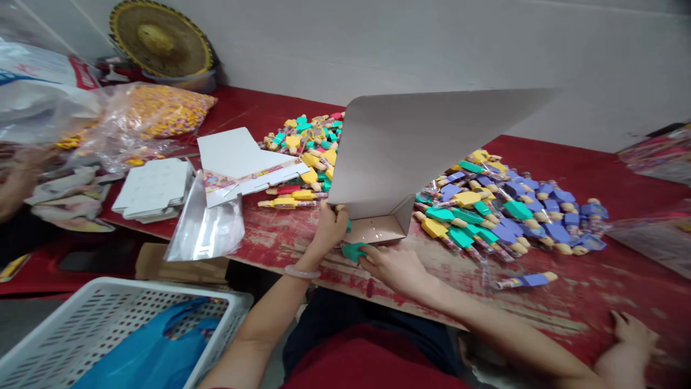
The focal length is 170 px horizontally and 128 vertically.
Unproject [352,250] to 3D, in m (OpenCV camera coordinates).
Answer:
(0.025, 0.154, 0.356)

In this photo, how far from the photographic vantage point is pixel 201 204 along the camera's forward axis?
0.514m

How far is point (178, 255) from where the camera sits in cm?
41.5

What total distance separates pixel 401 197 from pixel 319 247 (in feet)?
0.798

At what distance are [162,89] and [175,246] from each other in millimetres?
920

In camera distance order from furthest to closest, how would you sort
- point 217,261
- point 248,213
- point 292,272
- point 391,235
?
point 217,261 → point 248,213 → point 391,235 → point 292,272

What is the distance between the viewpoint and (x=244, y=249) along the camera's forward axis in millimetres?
471

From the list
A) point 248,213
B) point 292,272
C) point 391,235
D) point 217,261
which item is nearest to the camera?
point 292,272

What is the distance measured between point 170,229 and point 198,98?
2.710 feet

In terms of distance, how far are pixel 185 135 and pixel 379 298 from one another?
3.540 ft

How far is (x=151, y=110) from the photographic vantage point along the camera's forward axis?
72.8 cm

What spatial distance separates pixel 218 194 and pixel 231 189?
0.039 metres

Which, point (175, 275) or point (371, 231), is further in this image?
point (175, 275)

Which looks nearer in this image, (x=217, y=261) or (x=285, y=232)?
(x=285, y=232)

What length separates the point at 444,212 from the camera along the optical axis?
53.5 cm

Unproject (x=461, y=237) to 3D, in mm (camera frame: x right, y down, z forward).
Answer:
(362, 169, 507)

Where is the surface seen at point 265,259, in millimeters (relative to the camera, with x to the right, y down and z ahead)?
(-202, 227, 456)

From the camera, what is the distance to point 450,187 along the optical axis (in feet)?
2.079

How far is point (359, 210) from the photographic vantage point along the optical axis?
1.470 feet

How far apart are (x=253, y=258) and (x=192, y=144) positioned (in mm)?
701

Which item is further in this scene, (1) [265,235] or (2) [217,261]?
(2) [217,261]

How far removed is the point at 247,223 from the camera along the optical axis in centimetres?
51.8

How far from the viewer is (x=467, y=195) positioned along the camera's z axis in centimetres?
54.1
